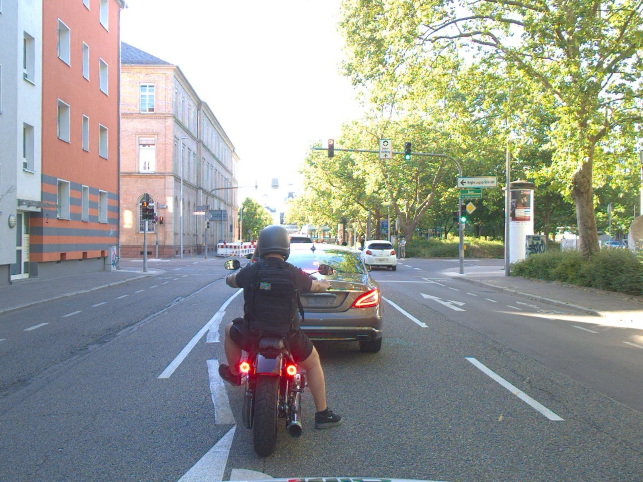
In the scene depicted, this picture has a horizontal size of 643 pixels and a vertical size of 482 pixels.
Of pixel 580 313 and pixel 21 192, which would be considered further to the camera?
pixel 21 192

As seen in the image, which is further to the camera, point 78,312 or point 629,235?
point 629,235

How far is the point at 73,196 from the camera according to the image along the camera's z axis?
2449 cm

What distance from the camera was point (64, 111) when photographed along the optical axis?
24156mm

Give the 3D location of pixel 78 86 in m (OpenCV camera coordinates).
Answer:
(-9.47, -5.71, 24.99)

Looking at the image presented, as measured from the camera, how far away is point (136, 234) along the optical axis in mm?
47760

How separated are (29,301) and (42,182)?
7.31 metres

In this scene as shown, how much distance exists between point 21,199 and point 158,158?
93.2 ft

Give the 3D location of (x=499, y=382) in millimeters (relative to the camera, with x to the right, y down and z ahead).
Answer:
(1940, 1471, 7129)

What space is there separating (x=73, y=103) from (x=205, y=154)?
39140 millimetres

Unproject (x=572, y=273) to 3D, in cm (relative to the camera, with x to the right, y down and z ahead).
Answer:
(805, 99, 2107)

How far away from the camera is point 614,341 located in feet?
34.0

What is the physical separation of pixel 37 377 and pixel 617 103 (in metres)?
18.5

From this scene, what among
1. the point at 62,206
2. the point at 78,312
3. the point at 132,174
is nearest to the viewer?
the point at 78,312

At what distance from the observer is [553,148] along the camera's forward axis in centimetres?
2078

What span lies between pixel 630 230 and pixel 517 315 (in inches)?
266

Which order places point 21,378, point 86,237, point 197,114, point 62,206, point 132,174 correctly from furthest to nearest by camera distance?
point 197,114
point 132,174
point 86,237
point 62,206
point 21,378

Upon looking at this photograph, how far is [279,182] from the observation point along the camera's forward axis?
51792 millimetres

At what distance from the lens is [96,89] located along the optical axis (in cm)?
2729

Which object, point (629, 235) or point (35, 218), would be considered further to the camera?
point (35, 218)

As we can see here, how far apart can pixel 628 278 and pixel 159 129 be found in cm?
3759

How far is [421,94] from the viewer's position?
23975mm

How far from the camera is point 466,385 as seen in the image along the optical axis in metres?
6.86
